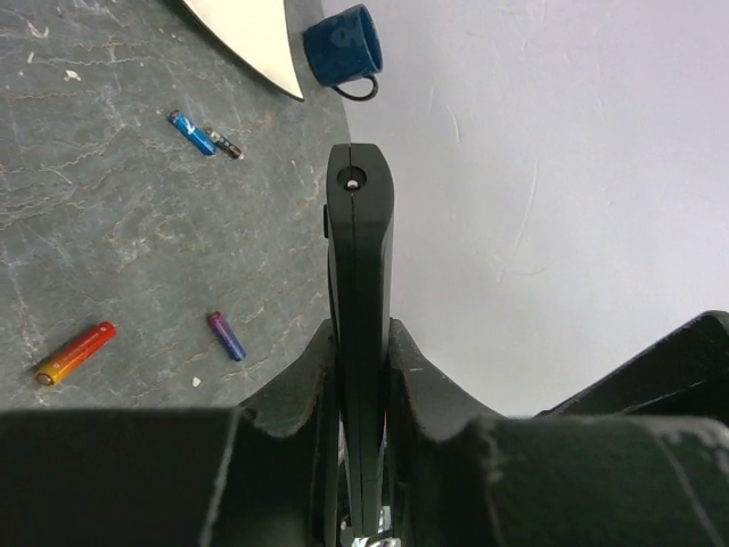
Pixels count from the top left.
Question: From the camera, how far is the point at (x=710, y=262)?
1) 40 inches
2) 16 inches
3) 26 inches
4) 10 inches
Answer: 3

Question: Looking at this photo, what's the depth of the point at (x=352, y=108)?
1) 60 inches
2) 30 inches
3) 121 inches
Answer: 2

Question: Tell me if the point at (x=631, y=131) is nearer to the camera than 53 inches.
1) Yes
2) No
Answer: 1

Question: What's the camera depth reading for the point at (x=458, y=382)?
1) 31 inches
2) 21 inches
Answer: 1

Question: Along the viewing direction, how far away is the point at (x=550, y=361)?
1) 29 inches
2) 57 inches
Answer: 1

